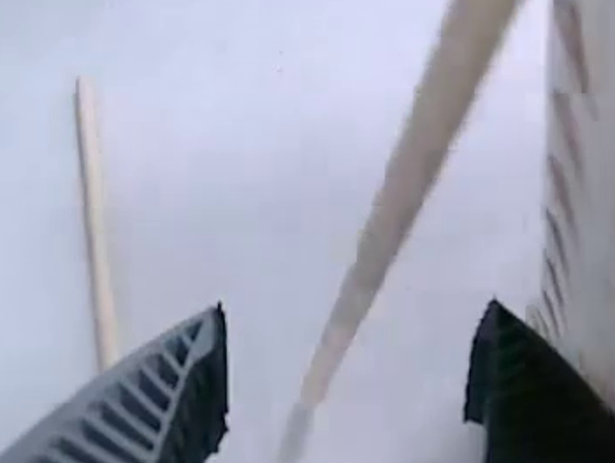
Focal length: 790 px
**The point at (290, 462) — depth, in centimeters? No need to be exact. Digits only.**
20

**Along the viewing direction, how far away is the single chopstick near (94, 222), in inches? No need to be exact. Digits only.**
10

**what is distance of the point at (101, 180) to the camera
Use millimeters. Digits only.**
251

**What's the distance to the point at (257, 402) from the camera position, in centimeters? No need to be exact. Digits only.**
21

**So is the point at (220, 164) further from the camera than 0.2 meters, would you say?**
Yes

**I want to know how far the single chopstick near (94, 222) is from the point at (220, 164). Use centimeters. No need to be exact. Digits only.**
4

